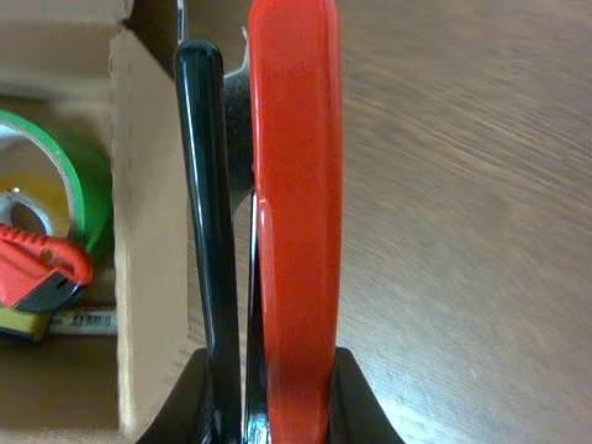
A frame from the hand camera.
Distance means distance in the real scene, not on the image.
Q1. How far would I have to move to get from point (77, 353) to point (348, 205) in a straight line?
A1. 0.165 metres.

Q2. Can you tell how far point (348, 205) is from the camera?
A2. 0.230 metres.

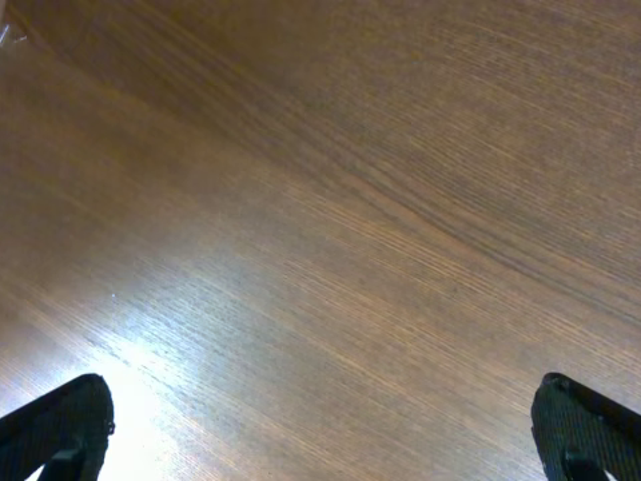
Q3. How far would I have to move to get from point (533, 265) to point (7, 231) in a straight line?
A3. 0.417 metres.

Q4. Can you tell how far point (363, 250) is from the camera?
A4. 0.287 metres.

